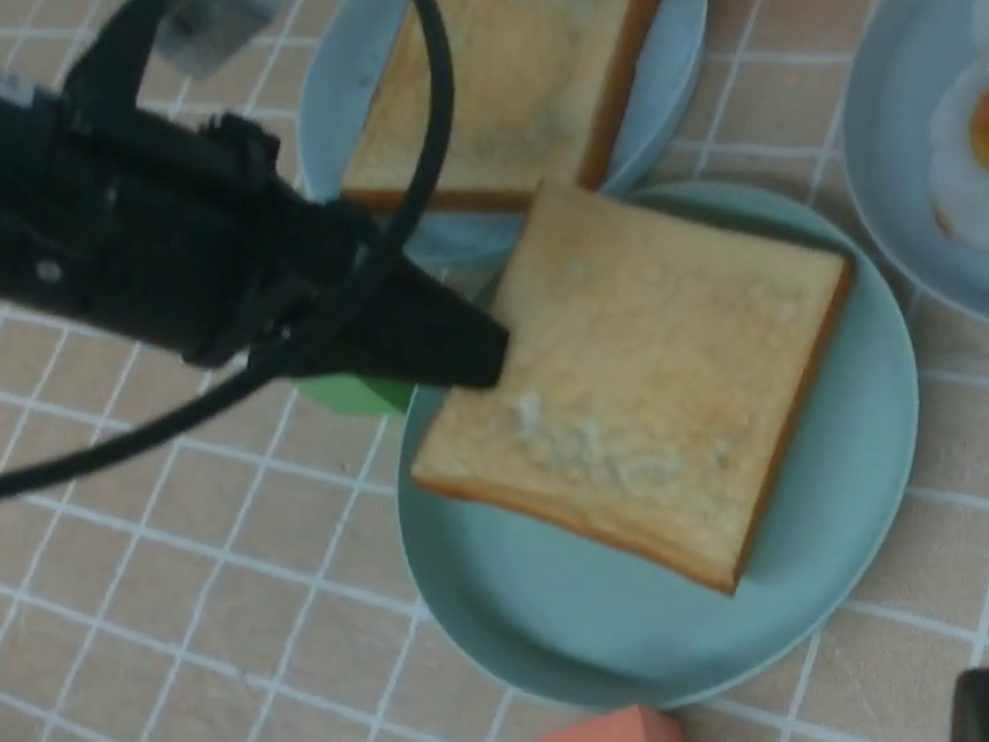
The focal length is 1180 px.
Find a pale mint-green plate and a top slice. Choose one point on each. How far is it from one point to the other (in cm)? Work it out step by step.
Pale mint-green plate: at (606, 635), depth: about 39.7 cm
Top slice: at (669, 312), depth: about 38.1 cm
Difference across the image: about 10.9 cm
Depth difference = 39.7 - 38.1 = 1.6 cm
Straight-line distance = sqrt(difference across the image^2 + depth difference^2) = sqrt(10.9^2 + 1.6^2) = 11.0 cm
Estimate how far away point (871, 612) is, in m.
0.366
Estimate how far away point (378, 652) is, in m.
0.434
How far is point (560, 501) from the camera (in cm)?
36.7
